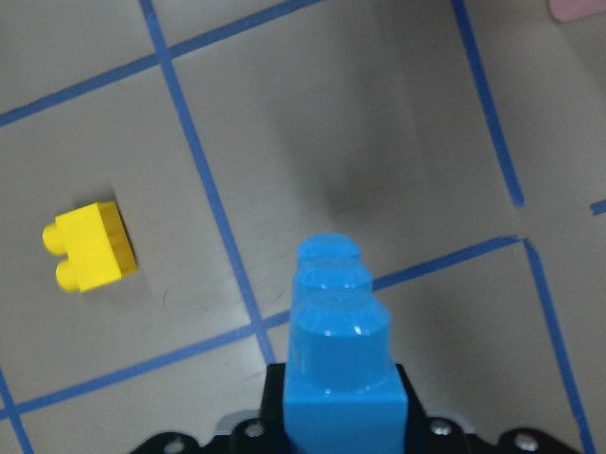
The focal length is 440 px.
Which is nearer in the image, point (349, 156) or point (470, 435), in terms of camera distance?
point (470, 435)

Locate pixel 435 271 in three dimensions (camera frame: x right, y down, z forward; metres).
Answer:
(0.111, 0.037, 0.377)

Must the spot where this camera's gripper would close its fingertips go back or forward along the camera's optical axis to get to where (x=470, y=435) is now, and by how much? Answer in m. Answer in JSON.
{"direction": "back", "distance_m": 0.054}

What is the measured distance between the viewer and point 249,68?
365 millimetres

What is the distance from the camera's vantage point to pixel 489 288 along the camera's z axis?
1.237 feet

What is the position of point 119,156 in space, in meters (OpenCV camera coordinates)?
(-0.159, -0.062, 0.375)

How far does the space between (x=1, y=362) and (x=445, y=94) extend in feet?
1.50

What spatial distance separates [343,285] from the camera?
153 mm

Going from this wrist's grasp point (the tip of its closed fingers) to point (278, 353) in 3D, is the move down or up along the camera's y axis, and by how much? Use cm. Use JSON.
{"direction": "down", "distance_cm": 5.3}

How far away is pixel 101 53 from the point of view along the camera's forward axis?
36.7 centimetres

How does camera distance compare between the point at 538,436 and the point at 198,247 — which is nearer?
the point at 538,436

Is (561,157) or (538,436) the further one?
(561,157)

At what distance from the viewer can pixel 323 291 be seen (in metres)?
0.14

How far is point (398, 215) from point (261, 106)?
147 millimetres

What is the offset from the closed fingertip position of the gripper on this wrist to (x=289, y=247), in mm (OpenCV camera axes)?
(-26, -42, 219)

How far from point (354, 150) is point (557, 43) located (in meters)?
0.18

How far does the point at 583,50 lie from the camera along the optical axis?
35.5 cm

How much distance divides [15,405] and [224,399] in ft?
0.64

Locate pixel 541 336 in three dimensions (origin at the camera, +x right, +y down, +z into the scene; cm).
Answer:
(20.4, 9.3, 37.9)

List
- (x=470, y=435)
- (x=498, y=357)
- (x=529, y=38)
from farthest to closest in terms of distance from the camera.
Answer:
(x=498, y=357) > (x=529, y=38) > (x=470, y=435)

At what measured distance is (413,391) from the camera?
12.9cm

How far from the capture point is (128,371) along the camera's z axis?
394mm

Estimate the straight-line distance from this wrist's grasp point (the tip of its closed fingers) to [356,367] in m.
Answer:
0.04

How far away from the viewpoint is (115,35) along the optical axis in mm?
365

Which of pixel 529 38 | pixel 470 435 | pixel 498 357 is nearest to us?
pixel 470 435

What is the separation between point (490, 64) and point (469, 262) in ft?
0.54

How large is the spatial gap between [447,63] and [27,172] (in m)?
0.37
